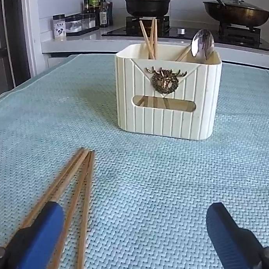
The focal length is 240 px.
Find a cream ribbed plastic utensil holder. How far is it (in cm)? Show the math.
Location: (169, 100)
Endpoints: (116, 83), (217, 95)
Size in the image = sqrt((217 - 116)^2 + (95 - 83)^2) = 102 px
Real size ≈ 15.4 cm
Distance = focal length * real size / size in the image = 240 * 15.4 / 102 = 36.2 cm
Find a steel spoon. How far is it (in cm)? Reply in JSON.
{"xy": [202, 45], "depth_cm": 39.0}
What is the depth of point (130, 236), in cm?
22.7
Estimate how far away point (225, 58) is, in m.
0.763
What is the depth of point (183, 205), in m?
0.262
